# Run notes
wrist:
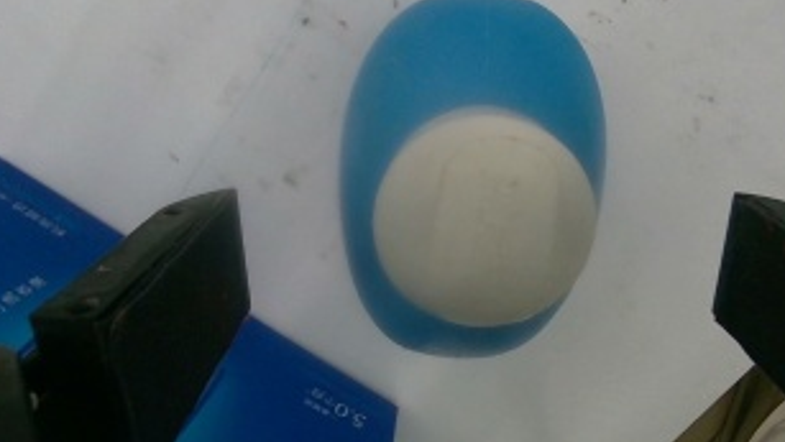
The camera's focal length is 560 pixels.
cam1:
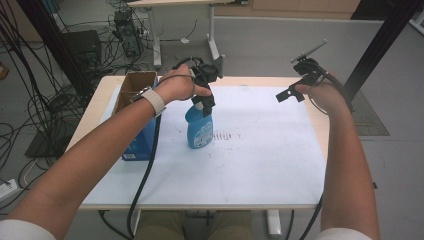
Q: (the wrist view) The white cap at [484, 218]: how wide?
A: About 0.032m, judging by the image.
